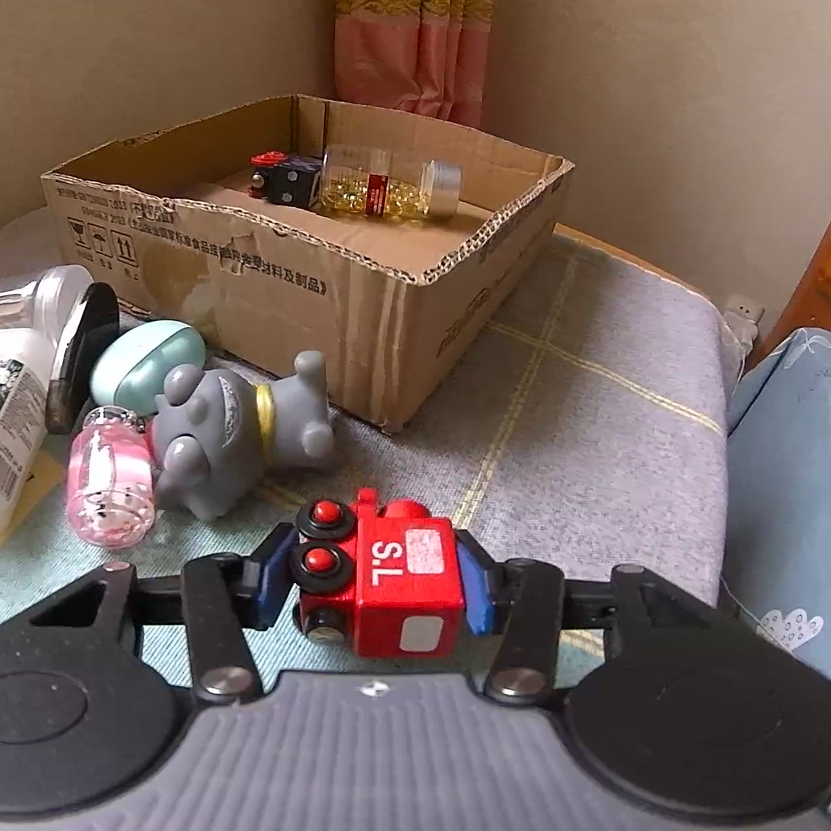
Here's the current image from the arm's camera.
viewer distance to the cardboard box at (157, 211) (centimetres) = 19
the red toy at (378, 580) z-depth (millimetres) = 114
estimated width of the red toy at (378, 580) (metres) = 0.04
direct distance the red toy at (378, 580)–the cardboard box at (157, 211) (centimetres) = 18
